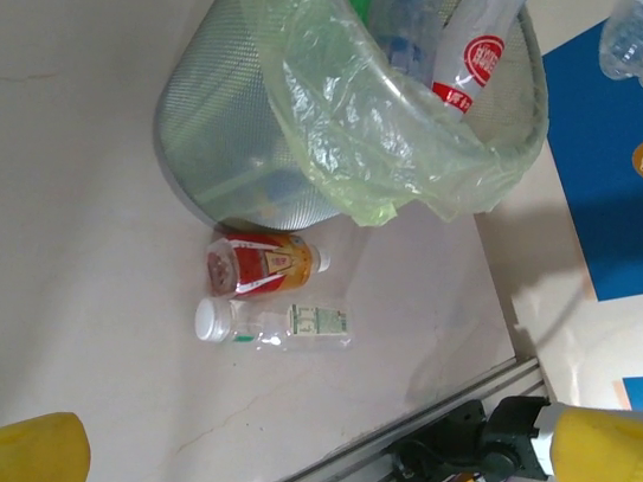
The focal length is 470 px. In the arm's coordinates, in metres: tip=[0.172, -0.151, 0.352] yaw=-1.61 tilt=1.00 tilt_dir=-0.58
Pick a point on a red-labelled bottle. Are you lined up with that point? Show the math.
Red-labelled bottle: at (263, 268)
Where the gripper would land if lowered vertically: (35, 434)
Error right in the image ≈ 0.156 m
Error up in the image ≈ 0.147 m
Image right, in the arm's axes = (cos(yaw), sin(yaw)) = (cos(-1.61), sin(-1.61)) = (-0.039, -0.999)
Image up, in the arm's axes = (-sin(yaw), cos(yaw)) = (0.999, -0.039)
Move = error right · image right + error up · image up = 0.156 · (-0.039, -0.999) + 0.147 · (0.999, -0.039) = (0.141, -0.162) m
Target = tip + move = (0.172, -0.151) + (0.141, -0.162) = (0.313, -0.313) m
Length of the move = √(0.141² + (-0.162)²) = 0.215 m
Lined up (within 0.02 m)? 0.215 ≥ 0.02, so no
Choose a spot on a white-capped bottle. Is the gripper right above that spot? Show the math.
White-capped bottle: at (281, 325)
Where the gripper would land if lowered vertically: (35, 434)
Error right in the image ≈ 0.182 m
Error up in the image ≈ 0.098 m
Image right, in the arm's axes = (cos(yaw), sin(yaw)) = (cos(-1.61), sin(-1.61)) = (-0.039, -0.999)
Image up, in the arm's axes = (-sin(yaw), cos(yaw)) = (0.999, -0.039)
Move = error right · image right + error up · image up = 0.182 · (-0.039, -0.999) + 0.098 · (0.999, -0.039) = (0.091, -0.186) m
Target = tip + move = (0.172, -0.151) + (0.091, -0.186) = (0.263, -0.337) m
Length of the move = √(0.091² + (-0.186)²) = 0.207 m
Lined up (within 0.02 m)? 0.207 ≥ 0.02, so no
